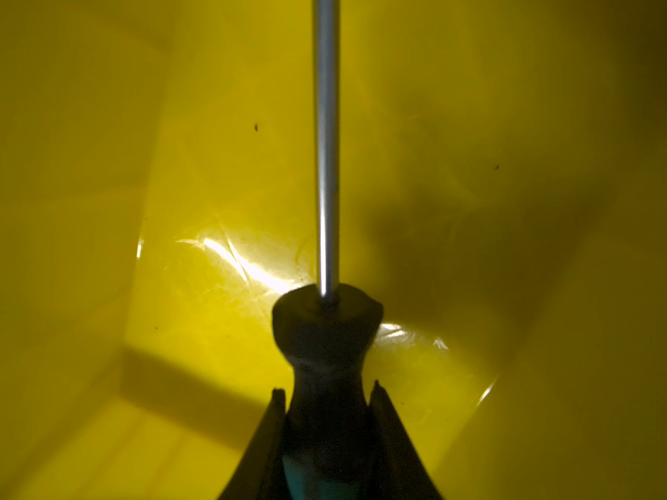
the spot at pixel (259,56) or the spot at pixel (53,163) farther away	the spot at pixel (259,56)
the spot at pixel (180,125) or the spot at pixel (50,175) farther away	the spot at pixel (180,125)
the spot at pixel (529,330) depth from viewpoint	113 mm
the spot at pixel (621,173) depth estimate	96 mm
